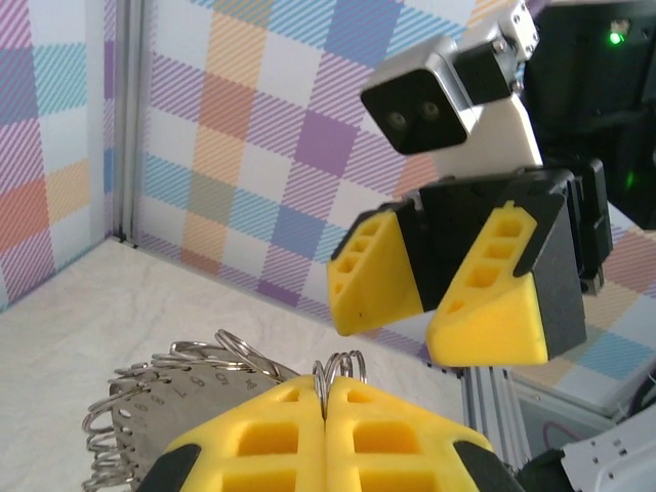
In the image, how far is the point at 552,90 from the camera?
205 millimetres

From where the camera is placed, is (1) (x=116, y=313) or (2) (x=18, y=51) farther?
(1) (x=116, y=313)

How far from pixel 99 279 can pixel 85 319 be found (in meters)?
0.09

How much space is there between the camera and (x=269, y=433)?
0.236 feet

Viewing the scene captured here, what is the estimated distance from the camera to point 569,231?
140mm

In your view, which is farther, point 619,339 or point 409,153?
point 619,339

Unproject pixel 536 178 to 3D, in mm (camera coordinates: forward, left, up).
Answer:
(157, -84, 27)

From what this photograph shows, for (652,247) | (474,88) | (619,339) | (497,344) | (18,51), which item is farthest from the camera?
(619,339)

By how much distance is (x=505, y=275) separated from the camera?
130 millimetres

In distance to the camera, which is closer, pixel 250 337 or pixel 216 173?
pixel 250 337

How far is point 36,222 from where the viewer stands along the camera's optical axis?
1.948ft

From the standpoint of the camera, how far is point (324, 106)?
2.049ft

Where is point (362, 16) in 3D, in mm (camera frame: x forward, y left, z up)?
(554, -56, 320)

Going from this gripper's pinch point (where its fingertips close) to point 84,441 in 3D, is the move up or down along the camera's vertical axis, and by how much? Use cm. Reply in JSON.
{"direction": "down", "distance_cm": 19.0}

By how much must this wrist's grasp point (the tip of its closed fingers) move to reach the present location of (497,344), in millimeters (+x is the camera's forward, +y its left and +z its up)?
(37, -56, 4)

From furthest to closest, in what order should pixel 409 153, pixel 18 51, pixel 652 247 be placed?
pixel 652 247 → pixel 18 51 → pixel 409 153

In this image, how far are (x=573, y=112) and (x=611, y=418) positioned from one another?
80.2cm

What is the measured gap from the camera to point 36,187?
57.0 cm

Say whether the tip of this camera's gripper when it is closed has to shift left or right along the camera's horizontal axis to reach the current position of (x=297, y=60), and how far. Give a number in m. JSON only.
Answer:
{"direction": "left", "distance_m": 0.037}

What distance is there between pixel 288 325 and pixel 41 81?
0.51 meters

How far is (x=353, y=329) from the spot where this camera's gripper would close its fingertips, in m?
0.09

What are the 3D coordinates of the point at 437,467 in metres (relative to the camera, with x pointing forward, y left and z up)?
(0.058, -0.017, -0.032)

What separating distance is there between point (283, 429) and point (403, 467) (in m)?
0.02

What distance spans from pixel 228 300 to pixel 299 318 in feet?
0.43

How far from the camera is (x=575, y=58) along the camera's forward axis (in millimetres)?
193

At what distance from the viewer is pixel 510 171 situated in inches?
7.36

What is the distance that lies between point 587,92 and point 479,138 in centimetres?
6.6
